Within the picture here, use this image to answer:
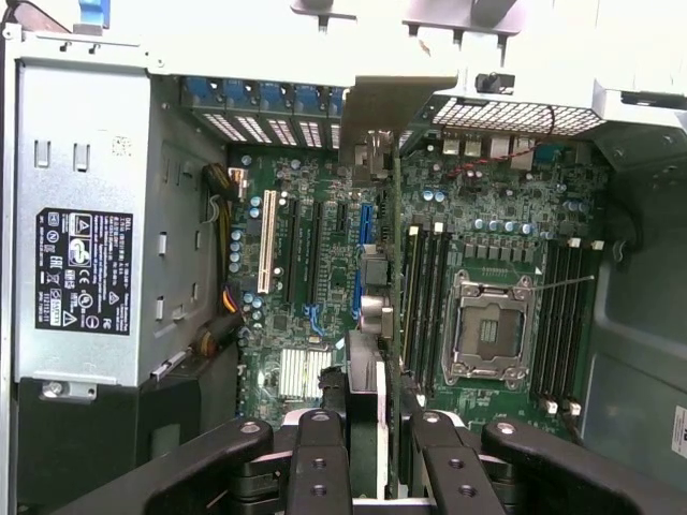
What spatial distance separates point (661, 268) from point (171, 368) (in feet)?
1.136

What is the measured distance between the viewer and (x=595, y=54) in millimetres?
372

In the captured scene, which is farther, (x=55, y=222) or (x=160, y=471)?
(x=55, y=222)

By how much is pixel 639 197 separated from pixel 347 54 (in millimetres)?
263

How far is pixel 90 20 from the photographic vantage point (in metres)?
0.215

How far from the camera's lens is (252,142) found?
13.58 inches

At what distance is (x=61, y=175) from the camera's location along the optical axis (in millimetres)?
216

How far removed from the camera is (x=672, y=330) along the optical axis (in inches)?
11.31

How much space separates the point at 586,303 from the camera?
369mm

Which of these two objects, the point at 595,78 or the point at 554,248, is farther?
the point at 554,248

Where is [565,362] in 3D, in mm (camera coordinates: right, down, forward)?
(197, 88, 371)

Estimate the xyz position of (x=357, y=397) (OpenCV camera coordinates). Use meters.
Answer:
(0.005, 0.040, 0.124)

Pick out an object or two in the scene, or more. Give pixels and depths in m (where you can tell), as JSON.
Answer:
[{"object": "gpu", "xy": [367, 382]}, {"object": "bare CPU socket", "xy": [487, 327], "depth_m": 0.368}]

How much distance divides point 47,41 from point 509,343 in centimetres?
38.2

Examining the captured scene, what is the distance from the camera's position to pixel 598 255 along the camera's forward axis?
0.362m

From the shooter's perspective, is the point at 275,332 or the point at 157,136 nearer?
the point at 157,136

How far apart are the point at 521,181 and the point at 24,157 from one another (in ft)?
1.148

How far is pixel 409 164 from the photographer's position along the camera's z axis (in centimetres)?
36.0
